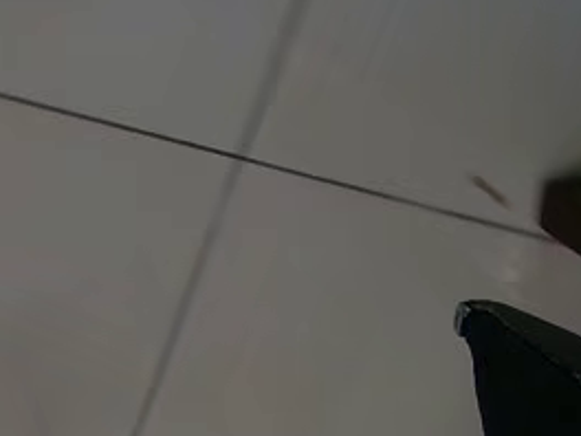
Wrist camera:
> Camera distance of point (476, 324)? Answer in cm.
About 11.5cm.
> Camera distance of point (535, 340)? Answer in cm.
About 10.2cm.
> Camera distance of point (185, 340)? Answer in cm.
About 73.3cm.
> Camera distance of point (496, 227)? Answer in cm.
About 80.3cm.
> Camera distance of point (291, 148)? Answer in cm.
About 68.5cm.
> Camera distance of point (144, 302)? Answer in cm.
About 69.9cm.
